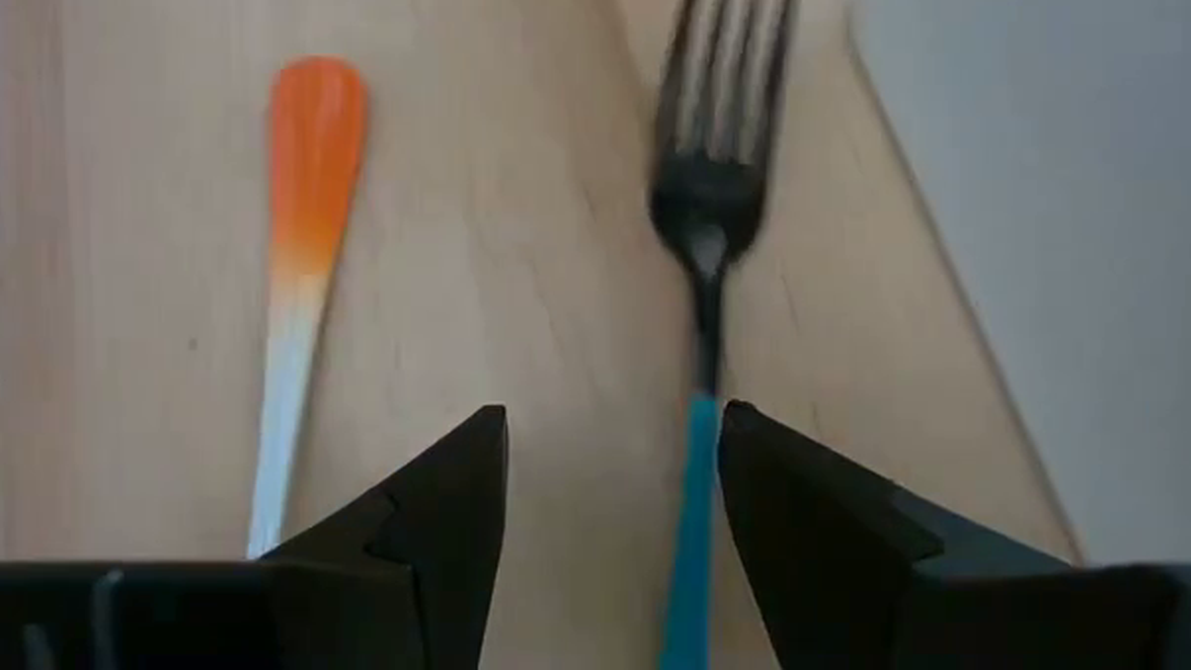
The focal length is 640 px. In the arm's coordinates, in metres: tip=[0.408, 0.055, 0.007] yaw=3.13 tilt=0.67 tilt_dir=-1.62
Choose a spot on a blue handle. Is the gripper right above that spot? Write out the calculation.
Blue handle: pixel (694, 522)
Going straight down, the gripper lands at: (611, 439)
Gap right in the picture ≈ 0.015 m
Gap up in the picture ≈ -0.016 m
Picture right, in the arm's axes = (cos(yaw), sin(yaw)) = (cos(3.13), sin(3.13)) = (-1.000, 0.012)
Picture up, in the arm's axes = (-sin(yaw), cos(yaw)) = (-0.012, -1.000)
Move = gap right × picture right + gap up × picture up = 0.015 × (-1.000, 0.012) + (-0.016) × (-0.012, -1.000) = (-0.015, 0.016) m
Goal = tip + move = (0.408, 0.055) + (-0.015, 0.016) = (0.393, 0.071) m
Length of the move = √((-0.015)² + 0.016²) = 0.022 m
Lined up (within 0.02 m)? 0.022 ≥ 0.02, so no
